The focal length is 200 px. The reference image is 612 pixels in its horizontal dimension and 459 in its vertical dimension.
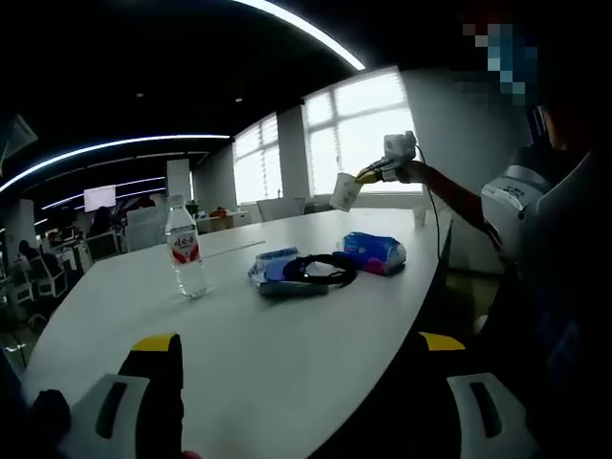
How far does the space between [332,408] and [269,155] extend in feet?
13.569

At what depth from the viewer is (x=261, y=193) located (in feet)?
13.557

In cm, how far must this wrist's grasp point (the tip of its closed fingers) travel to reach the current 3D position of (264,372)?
8.1

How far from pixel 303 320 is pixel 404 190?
242.6 centimetres

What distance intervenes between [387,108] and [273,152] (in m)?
2.303

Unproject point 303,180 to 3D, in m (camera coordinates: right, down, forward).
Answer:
(-0.022, -0.976, 3.214)

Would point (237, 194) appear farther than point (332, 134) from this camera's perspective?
Yes

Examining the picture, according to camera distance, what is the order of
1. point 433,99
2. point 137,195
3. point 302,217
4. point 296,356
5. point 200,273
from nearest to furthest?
point 296,356 < point 200,273 < point 302,217 < point 433,99 < point 137,195

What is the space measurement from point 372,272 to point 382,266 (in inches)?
0.93

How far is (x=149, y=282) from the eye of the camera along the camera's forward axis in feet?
1.215

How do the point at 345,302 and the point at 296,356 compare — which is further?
the point at 345,302

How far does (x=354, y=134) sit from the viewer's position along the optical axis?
8.202 ft

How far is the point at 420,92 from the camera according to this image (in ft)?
5.470

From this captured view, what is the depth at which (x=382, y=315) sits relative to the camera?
0.733 ft

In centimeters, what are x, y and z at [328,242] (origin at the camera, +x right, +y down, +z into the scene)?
(7.4, 0.8, 63.4)

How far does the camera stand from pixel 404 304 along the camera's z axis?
23.6 cm

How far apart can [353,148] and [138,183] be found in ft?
20.617

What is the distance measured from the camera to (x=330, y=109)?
263.9 centimetres

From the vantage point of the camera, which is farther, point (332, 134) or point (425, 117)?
point (332, 134)

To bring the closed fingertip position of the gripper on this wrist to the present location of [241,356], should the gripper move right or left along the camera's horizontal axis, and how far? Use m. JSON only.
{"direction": "left", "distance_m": 0.061}

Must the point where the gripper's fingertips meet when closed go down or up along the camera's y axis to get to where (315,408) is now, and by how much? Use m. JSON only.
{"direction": "down", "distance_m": 0.073}

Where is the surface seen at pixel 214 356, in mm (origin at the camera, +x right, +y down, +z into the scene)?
(-93, 120, 169)

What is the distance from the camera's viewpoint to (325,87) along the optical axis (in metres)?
2.547

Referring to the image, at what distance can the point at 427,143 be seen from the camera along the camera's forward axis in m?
1.834

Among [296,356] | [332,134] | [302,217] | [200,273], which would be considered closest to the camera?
[296,356]

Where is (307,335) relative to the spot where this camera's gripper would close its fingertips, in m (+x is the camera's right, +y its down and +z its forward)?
(0.005, 0.053, 0.080)

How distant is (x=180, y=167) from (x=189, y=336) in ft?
21.619
